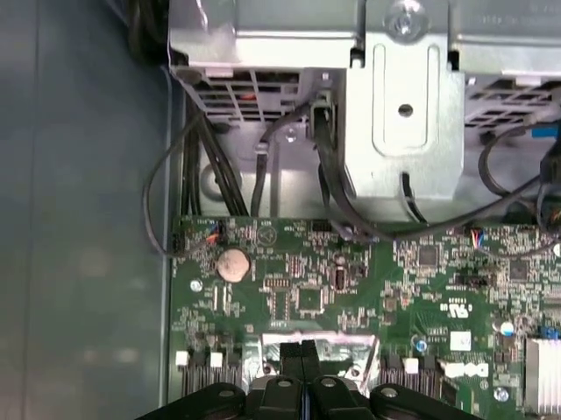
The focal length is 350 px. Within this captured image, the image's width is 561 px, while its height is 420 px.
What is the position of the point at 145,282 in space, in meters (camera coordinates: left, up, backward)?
(0.072, -0.037, -0.189)

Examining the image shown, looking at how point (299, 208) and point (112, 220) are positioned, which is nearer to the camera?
point (112, 220)

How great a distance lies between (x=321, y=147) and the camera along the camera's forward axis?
0.154 meters

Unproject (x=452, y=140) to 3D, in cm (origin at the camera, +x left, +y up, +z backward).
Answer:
(-7.0, 2.9, -13.9)

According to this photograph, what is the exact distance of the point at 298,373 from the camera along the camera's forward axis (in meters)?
0.122

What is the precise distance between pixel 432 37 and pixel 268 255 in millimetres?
145

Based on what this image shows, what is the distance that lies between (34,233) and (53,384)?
5.2 cm

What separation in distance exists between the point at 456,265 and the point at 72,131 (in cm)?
21.9

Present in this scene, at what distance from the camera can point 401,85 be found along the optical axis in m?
0.139

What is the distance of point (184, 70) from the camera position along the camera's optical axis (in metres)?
0.148

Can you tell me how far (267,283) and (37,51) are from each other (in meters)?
0.163

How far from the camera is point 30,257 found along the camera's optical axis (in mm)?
104

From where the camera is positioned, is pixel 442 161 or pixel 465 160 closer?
pixel 442 161

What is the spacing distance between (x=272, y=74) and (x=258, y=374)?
175 millimetres

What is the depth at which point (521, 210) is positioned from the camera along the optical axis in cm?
23.5

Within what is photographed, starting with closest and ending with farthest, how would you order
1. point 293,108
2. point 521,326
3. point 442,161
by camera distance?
1. point 442,161
2. point 293,108
3. point 521,326

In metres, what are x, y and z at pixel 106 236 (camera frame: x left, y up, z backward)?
(0.073, -0.010, -0.147)

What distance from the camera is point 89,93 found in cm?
13.2

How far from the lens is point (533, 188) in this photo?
0.219 meters

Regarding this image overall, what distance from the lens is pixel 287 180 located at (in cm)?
23.6

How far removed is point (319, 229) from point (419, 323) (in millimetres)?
87

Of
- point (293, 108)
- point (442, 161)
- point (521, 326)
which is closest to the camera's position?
point (442, 161)
